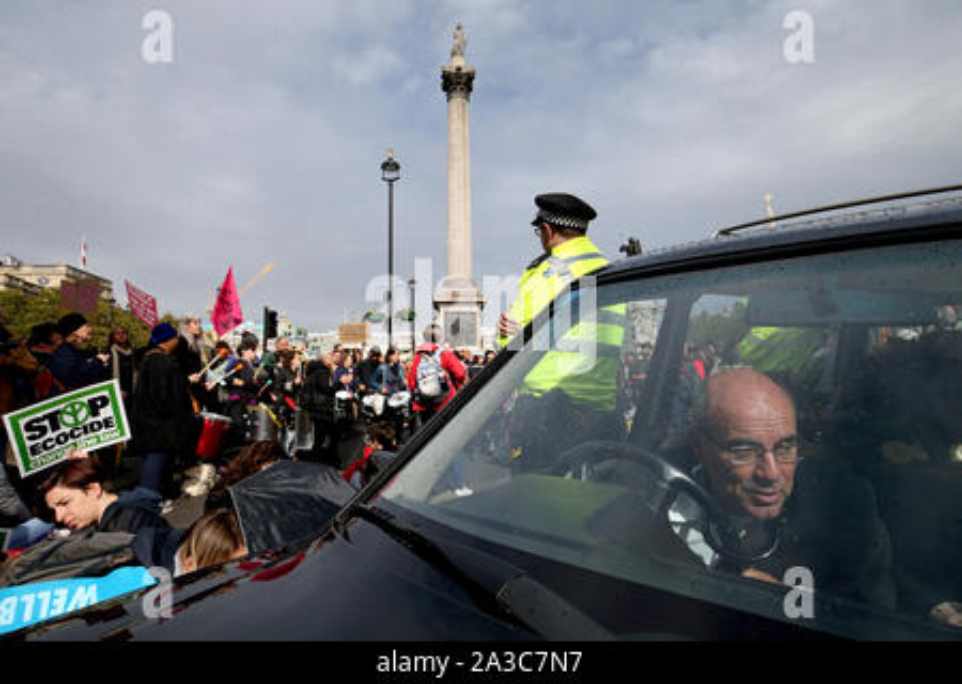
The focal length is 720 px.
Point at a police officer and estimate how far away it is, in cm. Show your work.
Location: (567, 366)
Opposite edges: (565, 195), (565, 449)
Span in the image = 449 - 195 = 254 px
True span ~ 112.0 cm
Distance = focal length * true span / span in the image = 720 * 112.0 / 254 = 317.5 cm
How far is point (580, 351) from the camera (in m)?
3.16
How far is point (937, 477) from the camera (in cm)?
189.7
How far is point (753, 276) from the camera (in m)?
2.51
